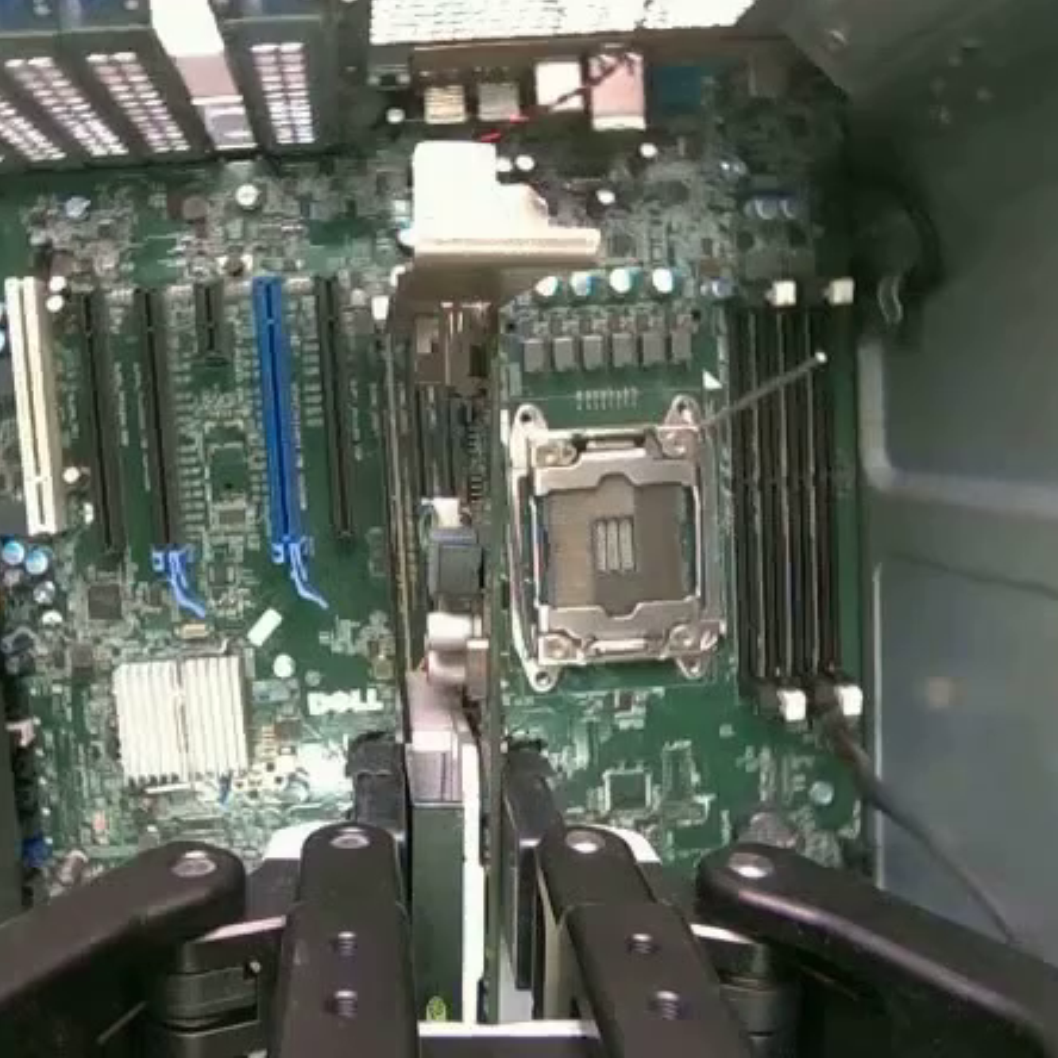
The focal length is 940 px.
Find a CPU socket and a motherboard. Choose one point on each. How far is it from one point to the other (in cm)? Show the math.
CPU socket: pixel (615, 534), depth ≈ 33.3 cm
Motherboard: pixel (196, 449), depth ≈ 32.7 cm
Difference across the image ≈ 15.0 cm
Depth difference = 33.3 - 32.7 = 0.6 cm
Total distance = √(difference across the image² + depth difference²) = √(15.0² + 0.6²) = 15.0 cm
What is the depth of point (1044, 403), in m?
0.247
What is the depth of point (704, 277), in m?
0.329
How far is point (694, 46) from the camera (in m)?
0.298
